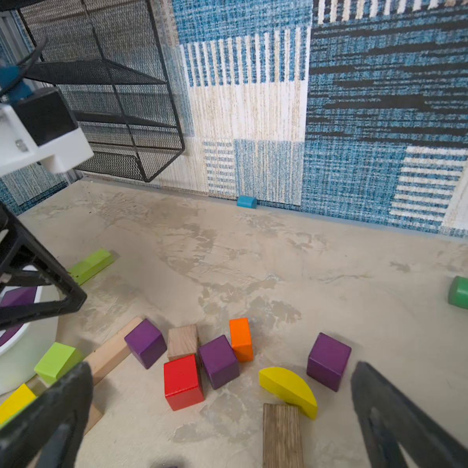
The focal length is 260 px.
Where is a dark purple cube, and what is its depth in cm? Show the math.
Location: (330, 353)
Opposite edges: (319, 381), (338, 341)
Apparent size = √((338 − 319)² + (381 − 341)²) = 44 px
Physical size ≈ 3.9 cm
Depth = focal length × physical size / apparent size = 260 × 3.9 / 44 = 23.0 cm
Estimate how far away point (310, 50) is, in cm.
36.1
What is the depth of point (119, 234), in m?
0.483
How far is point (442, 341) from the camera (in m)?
0.261
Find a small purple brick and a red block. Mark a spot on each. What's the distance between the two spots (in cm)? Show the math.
Small purple brick: pixel (145, 340), depth ≈ 27.6 cm
Red block: pixel (184, 394), depth ≈ 23.4 cm
Offset in the image plane ≈ 5.5 cm
Depth offset = 27.6 − 23.4 = 4.2 cm
Total distance = √(offset in the image plane² + depth offset²) = √(5.5² + 4.2²) = 6.9 cm
